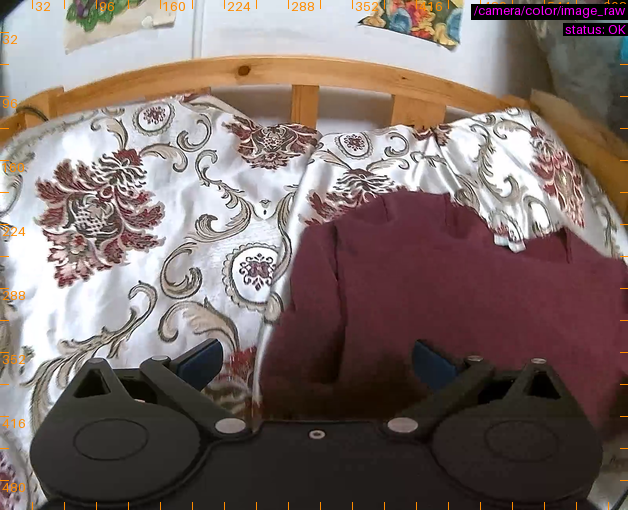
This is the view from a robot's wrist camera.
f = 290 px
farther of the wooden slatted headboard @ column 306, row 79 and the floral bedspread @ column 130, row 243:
The wooden slatted headboard.
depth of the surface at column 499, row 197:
0.363 m.
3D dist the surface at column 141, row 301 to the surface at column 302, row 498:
0.240 m.
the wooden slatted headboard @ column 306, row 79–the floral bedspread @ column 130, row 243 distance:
0.382 m.
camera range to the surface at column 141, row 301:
0.224 m.
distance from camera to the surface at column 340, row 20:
0.408 m.
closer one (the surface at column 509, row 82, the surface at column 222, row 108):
The surface at column 222, row 108.
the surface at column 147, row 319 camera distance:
0.215 m.
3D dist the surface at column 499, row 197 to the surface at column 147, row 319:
0.460 m.
